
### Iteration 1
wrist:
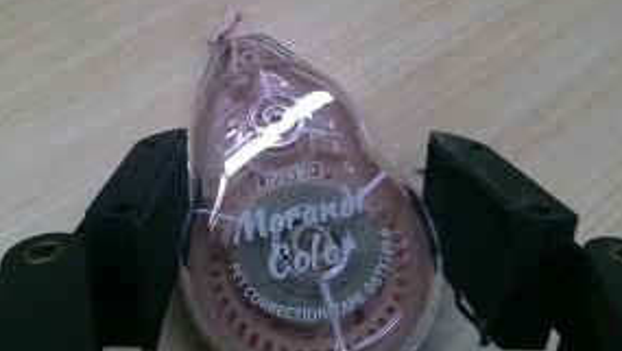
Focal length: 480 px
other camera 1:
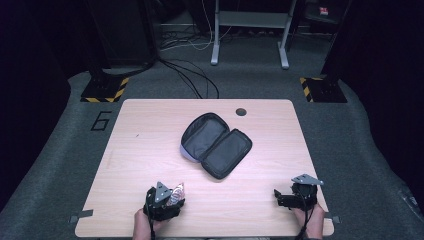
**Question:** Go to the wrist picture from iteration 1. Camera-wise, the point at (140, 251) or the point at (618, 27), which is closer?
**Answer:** the point at (140, 251)

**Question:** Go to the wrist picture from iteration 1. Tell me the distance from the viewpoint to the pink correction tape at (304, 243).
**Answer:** roughly 8 centimeters


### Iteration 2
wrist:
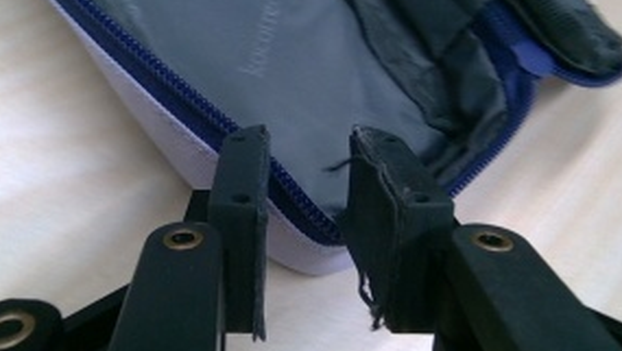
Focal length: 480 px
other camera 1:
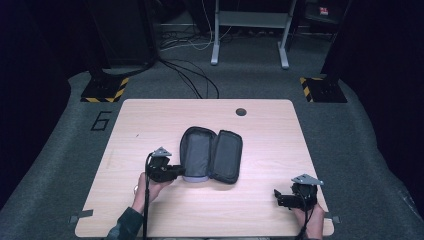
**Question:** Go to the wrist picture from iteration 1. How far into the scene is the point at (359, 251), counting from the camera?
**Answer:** roughly 8 centimeters

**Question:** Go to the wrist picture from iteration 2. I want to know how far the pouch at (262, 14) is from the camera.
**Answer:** roughly 18 centimeters

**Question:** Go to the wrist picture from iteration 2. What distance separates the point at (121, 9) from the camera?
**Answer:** roughly 16 centimeters

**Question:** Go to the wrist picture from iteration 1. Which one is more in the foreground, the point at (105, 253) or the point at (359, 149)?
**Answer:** the point at (105, 253)

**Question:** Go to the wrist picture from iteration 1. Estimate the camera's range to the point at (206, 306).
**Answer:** roughly 8 centimeters

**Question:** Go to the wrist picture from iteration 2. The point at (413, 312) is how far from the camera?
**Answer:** roughly 8 centimeters

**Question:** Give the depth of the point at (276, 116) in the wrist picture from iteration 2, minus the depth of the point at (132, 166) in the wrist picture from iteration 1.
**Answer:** 8 centimeters

